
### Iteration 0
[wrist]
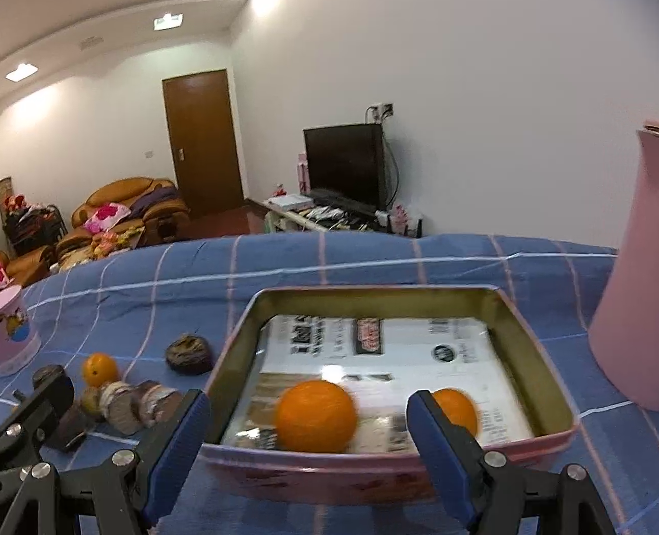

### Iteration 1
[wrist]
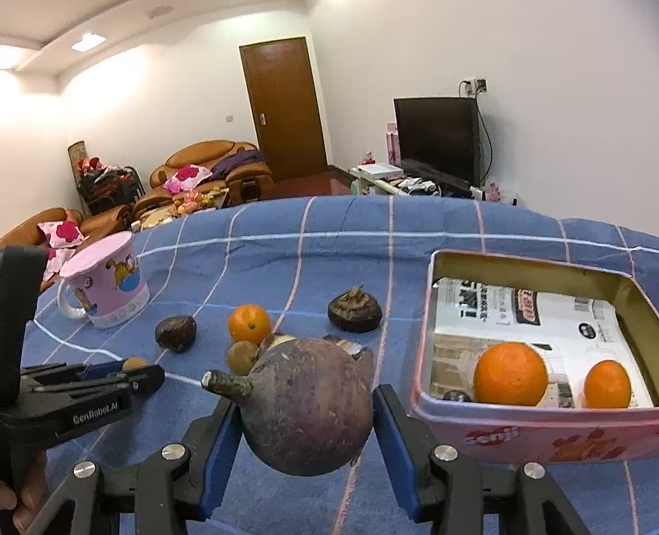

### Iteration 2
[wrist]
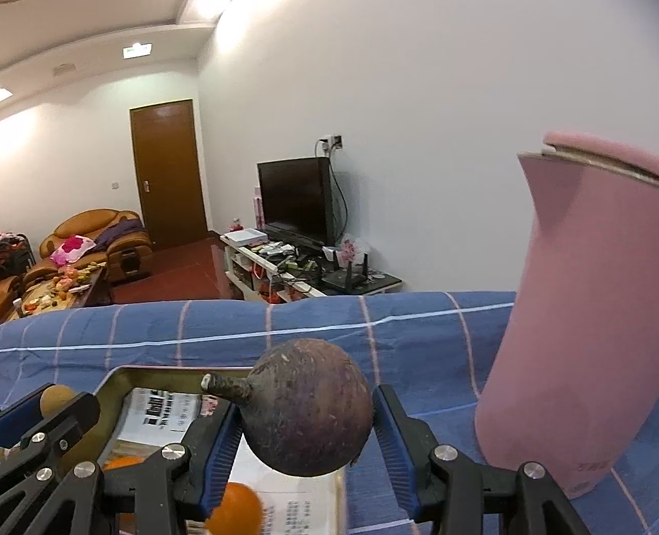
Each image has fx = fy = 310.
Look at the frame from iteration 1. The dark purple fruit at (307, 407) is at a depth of 3.2 inches.
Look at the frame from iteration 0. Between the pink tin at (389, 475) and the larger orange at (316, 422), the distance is 1.9 inches.
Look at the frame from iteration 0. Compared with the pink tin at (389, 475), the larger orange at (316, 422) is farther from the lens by 1.3 inches.
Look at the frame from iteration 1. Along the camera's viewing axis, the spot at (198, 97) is 137.8 inches out.
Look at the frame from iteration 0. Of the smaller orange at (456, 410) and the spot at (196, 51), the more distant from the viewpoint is the spot at (196, 51).
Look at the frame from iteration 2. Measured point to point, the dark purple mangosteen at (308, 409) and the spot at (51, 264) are 147.7 inches apart.
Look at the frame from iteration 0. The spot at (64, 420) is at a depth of 5.5 inches.
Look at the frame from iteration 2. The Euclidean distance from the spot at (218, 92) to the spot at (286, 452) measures 149.0 inches.
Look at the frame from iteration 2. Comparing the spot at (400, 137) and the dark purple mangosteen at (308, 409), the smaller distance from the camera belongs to the dark purple mangosteen at (308, 409).
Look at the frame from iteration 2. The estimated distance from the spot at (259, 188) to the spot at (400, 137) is 45.8 inches.
